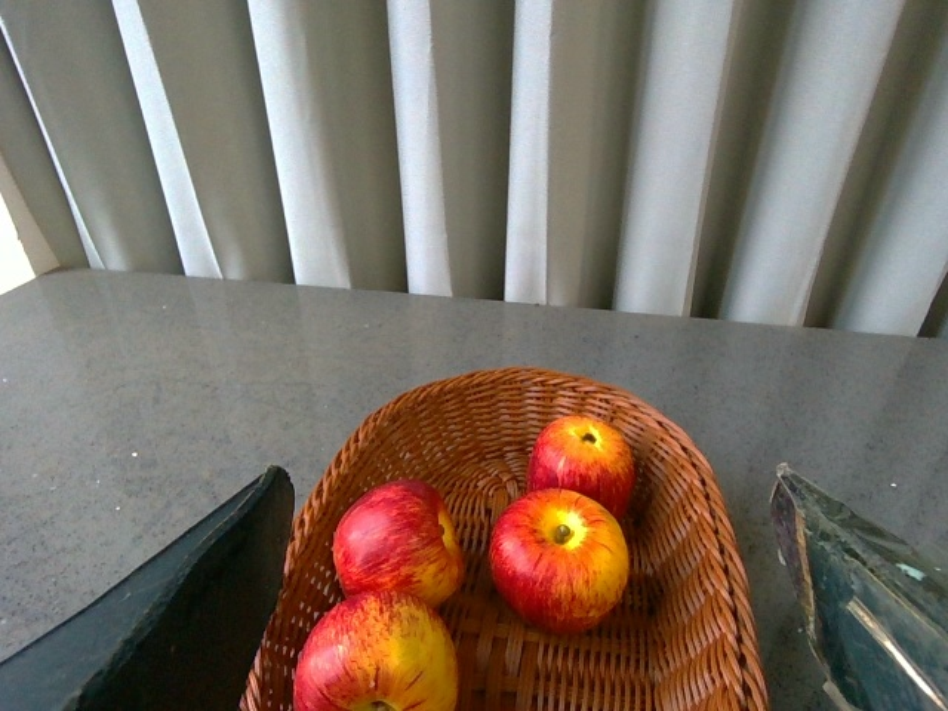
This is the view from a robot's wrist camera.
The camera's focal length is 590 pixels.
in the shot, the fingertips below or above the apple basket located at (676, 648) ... above
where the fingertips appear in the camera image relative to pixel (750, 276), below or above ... below
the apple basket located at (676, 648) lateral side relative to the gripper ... right
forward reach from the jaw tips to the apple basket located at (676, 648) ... 11.3 centimeters
